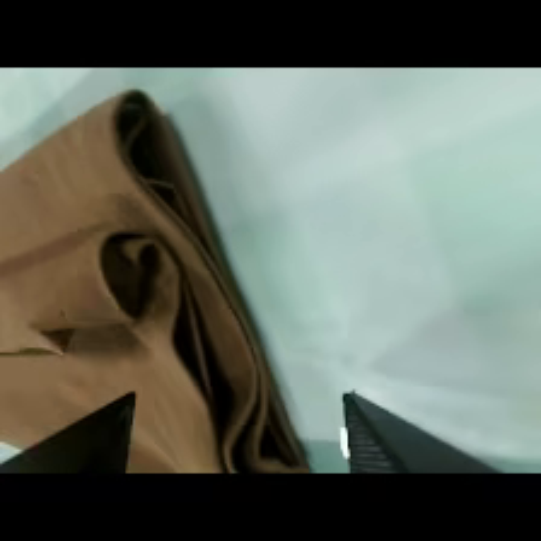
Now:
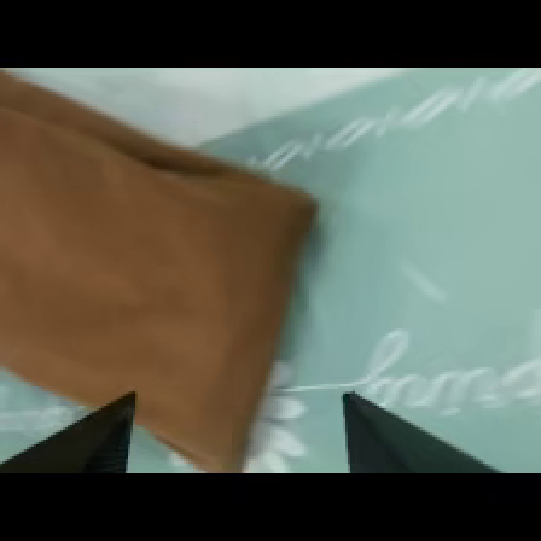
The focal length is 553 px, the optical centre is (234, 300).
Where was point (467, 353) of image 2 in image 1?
out of view
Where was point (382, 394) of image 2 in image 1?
out of view
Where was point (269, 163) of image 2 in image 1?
hidden
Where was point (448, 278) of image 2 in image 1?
out of view
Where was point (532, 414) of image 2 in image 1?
out of view
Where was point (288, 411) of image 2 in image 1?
out of view
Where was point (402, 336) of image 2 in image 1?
out of view
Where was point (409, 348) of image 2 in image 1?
out of view
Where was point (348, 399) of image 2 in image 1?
on the gripper
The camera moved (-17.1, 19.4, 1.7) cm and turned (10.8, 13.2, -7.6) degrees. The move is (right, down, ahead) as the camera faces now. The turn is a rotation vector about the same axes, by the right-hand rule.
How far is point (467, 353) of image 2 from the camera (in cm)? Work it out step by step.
Match in image 1: out of view, so can't triangulate
Estimated depth ~ 24.5 cm
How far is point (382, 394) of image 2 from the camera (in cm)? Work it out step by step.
Match in image 1: out of view, so can't triangulate
Estimated depth ~ 27.2 cm
